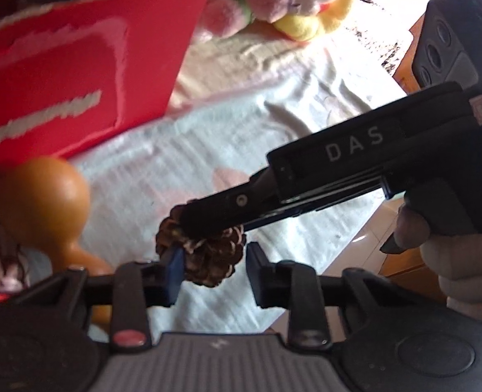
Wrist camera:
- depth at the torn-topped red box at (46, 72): 0.12 m
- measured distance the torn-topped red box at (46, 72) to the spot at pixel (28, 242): 0.09 m
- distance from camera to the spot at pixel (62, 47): 0.11 m
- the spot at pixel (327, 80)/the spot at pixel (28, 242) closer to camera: the spot at pixel (28, 242)
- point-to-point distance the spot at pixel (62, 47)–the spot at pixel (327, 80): 0.33 m
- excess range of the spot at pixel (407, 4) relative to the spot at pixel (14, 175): 1.17 m
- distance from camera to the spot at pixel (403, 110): 0.08 m
